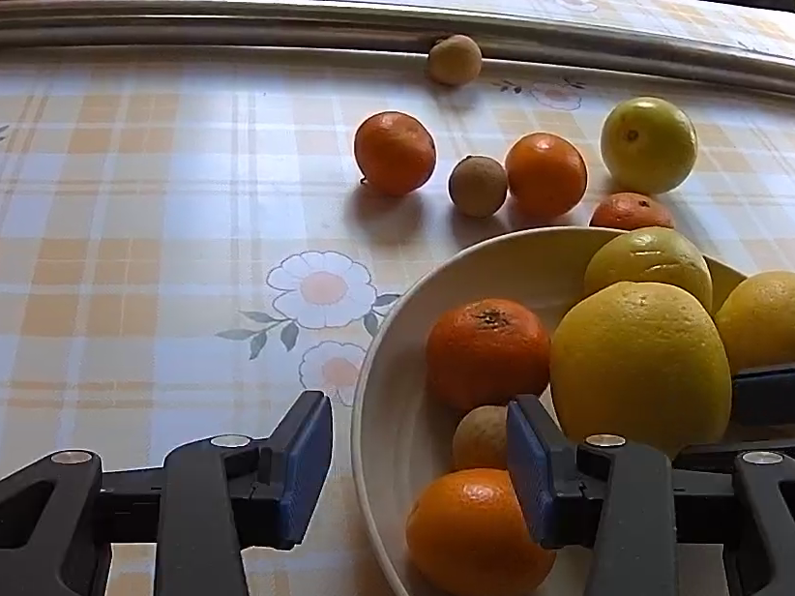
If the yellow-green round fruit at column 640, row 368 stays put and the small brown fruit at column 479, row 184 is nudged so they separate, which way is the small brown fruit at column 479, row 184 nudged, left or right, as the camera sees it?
Left.
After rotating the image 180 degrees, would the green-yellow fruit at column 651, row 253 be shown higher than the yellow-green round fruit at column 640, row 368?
No.
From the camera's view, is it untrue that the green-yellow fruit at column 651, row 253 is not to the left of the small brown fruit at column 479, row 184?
No.
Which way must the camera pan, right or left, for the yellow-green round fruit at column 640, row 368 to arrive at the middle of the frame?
Right.
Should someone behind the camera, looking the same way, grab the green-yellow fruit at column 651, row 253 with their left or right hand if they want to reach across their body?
Left.
